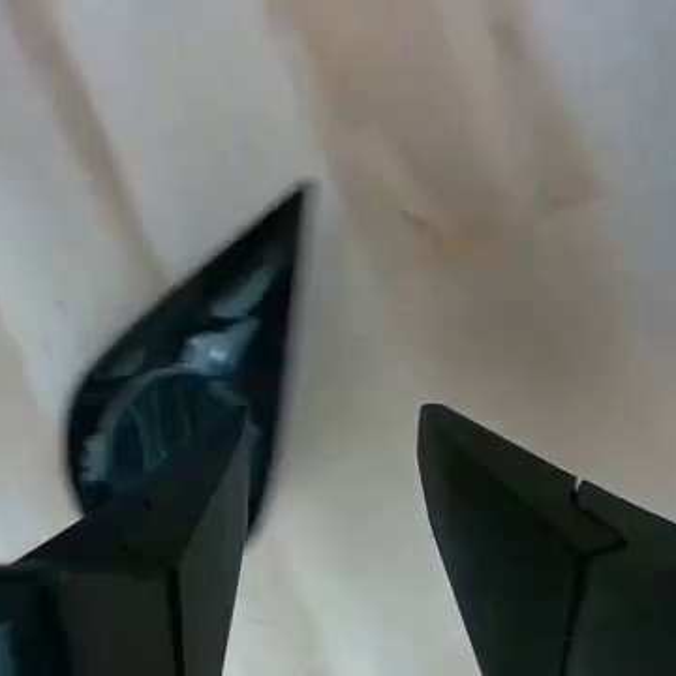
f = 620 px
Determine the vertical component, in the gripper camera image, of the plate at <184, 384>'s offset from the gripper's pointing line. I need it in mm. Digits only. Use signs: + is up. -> +3
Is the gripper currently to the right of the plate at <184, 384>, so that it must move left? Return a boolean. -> True
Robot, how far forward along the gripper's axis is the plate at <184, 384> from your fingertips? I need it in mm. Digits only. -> 15
